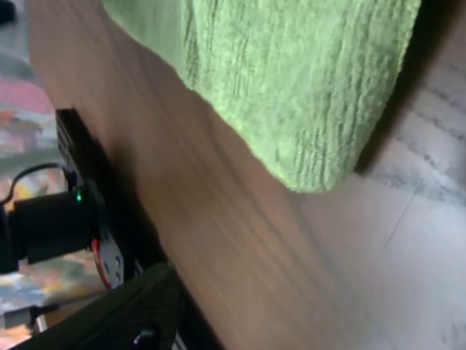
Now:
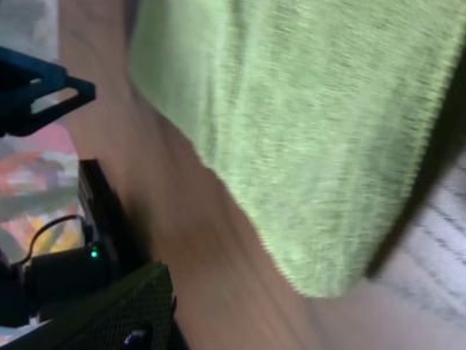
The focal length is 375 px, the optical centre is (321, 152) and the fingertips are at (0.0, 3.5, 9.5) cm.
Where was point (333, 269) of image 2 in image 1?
[324, 157]
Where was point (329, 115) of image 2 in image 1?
[318, 7]
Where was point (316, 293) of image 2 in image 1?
[307, 186]
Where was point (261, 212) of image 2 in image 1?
[249, 122]
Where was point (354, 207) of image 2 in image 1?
[346, 84]
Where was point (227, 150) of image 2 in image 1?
[210, 67]
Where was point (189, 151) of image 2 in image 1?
[170, 76]
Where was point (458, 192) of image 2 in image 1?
[451, 68]
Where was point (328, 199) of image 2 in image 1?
[317, 82]
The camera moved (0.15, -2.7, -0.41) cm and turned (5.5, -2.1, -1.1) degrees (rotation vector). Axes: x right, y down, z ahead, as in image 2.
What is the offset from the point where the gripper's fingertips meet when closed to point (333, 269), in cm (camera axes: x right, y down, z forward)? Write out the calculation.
Match in image 1: (324, 157)
Lens distortion: small
Corrected for the turn = (324, 157) rotated by (-5.5, 2.1, 1.1) degrees = (337, 193)
Parallax in y = 193 - 269 = -76 px
Pixels from centre = 193 - 152 = 41 px
Depth = (focal length × move down - pixels from centre × move ahead) / parallax = (375 × (-2.7) - 41 × (-0.41)) / (-76) = (-1012.5 - (-16.81)) / (-76) = -995.69 / (-76) = 13.1 cm
Right of the camera = (x - centre x) × depth / focal length = (333 - 321) × 13.1 / 375 = 0.4 cm
Down from the camera = (y - centre y) × depth / focal length = (269 - 152) × 13.1 / 375 = 4.1 cm
Offset = (right, down, depth) - fingertips = (0.4, 4.1, 13.1) - (0.0, 3.5, 9.5) = (0.4, 0.6, 3.6) cm
Between the fingers? no
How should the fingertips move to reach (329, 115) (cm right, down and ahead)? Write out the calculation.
Match in image 1: (318, 7)
Lens distortion: small
Corrected for the turn = (318, 7) rotated by (-5.5, 2.1, 1.1) degrees = (334, 47)
Parallax in y = 47 - 115 = -68 px
Pixels from centre = 47 - 152 = -105 px
Depth = (focal length × move down - pixels from centre × move ahead) / parallax = (375 × (-2.7) - (-105) × (-0.41)) / (-68) = (-1012.5 - 43.05) / (-68) = -1055.55 / (-68) = 15.5 cm
Right of the camera = (x - centre x) × depth / focal length = (329 - 321) × 15.5 / 375 = 0.3 cm
Down from the camera = (y - centre y) × depth / focal length = (115 - 152) × 15.5 / 375 = -1.5 cm
Offset = (right, down, depth) - fingertips = (0.3, -1.5, 15.5) - (0.0, 3.5, 9.5) = (0.3, -5.0, 6.0) cm
Between the fingers? no
